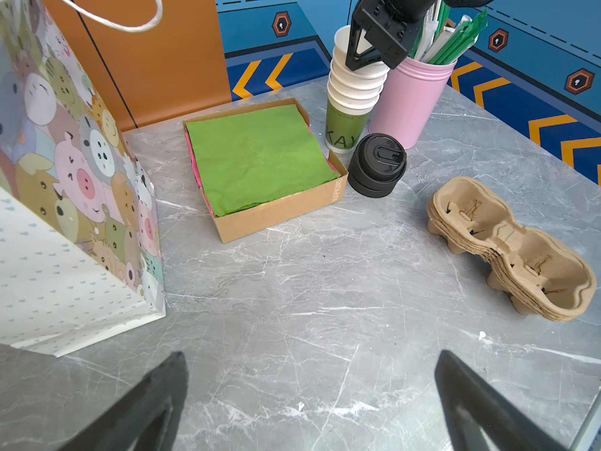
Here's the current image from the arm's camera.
Question: Tool tip moves 70 cm along its heading. Still short of the cardboard box at (284, 212) afterwards? Answer yes or no.
Answer: no

Question: Which way is the cardboard box at (284, 212), left or right of the gripper jaws?
Answer: left

